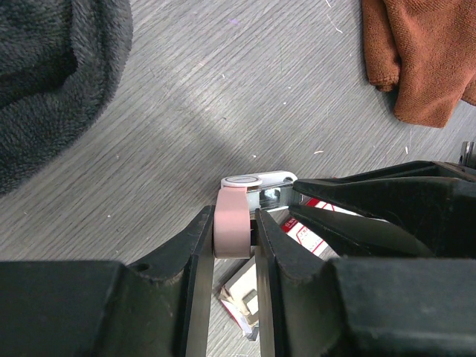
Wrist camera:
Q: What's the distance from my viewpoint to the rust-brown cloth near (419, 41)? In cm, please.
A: It's 22.3 centimetres away.
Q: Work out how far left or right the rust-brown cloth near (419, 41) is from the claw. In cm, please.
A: Maybe 14.1 centimetres to the right.
